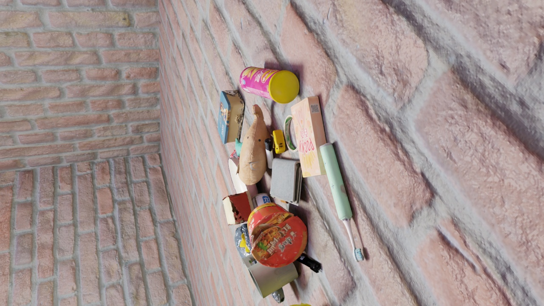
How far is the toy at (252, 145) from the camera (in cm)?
102.6
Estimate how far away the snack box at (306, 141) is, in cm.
80.3
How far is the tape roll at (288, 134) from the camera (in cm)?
88.7
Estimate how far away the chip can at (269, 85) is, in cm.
92.5
